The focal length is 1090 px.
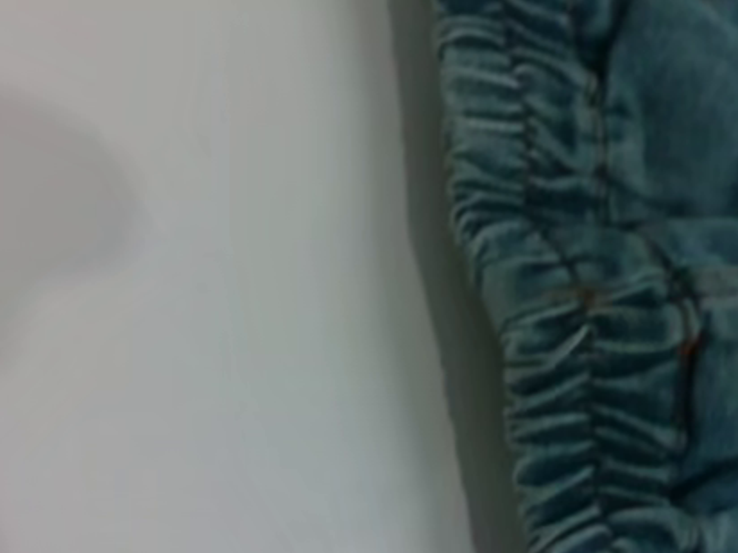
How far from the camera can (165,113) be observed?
0.946 ft

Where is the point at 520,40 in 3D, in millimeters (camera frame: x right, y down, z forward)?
(43, -68, 315)

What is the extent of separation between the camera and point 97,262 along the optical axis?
0.267 metres

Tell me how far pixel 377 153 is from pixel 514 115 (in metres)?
0.040

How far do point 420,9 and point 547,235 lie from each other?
0.091 metres

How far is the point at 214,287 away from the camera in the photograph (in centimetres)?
27.7

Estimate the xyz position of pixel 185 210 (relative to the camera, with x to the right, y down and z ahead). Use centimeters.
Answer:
(-4.6, -1.7, 28.0)

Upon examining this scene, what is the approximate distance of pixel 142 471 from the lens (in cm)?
25.3

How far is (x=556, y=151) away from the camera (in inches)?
11.88

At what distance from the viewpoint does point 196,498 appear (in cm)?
25.6

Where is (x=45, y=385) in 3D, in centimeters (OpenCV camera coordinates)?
(-7.3, 2.5, 25.2)

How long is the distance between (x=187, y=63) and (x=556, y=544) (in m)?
0.157

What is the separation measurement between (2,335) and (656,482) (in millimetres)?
159

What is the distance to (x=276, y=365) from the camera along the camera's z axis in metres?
0.276

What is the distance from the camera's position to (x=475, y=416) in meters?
0.294

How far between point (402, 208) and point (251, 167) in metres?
0.044

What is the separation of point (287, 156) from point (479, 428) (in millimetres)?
90

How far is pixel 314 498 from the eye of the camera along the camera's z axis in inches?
10.53
